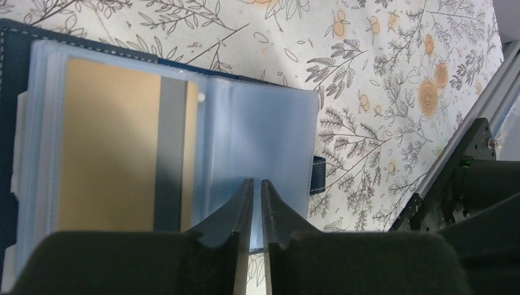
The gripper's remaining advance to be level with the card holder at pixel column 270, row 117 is 2.8 cm.
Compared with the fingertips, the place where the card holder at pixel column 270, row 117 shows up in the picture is higher.
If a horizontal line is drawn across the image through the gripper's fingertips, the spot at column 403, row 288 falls below it.
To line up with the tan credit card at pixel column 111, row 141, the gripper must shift left.
